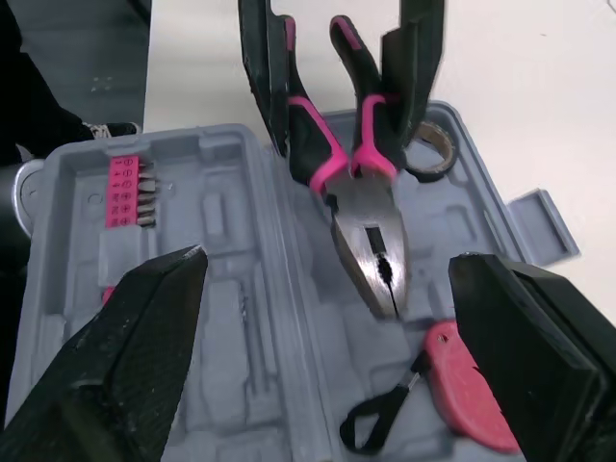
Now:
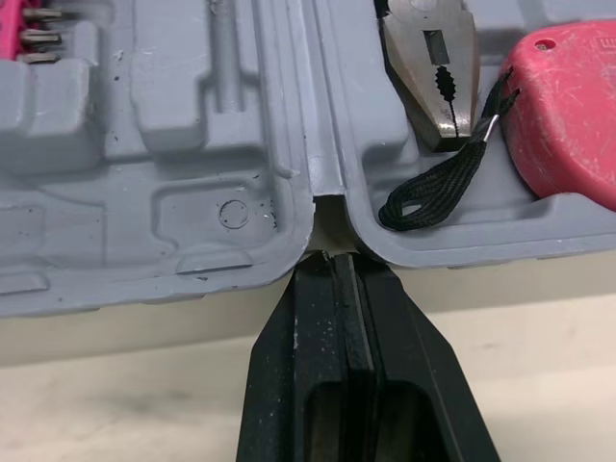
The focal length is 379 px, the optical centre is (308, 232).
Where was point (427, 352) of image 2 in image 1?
on the gripper
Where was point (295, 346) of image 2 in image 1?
on the gripper
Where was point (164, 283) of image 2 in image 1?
out of view
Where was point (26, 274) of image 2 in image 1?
out of view
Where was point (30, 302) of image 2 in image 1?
out of view
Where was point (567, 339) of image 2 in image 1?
out of view
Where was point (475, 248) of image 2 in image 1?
out of view
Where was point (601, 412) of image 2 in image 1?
out of view
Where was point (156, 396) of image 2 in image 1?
out of view
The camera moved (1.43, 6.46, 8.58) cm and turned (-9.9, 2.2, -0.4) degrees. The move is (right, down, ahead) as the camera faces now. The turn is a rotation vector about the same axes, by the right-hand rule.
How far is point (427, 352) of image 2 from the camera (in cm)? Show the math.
Same point in image 1: it moves with the camera, so can't triangulate
Depth by eye ≈ 6.1 cm
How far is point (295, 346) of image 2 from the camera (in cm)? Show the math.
Same point in image 1: it moves with the camera, so can't triangulate
Depth by eye ≈ 6.0 cm
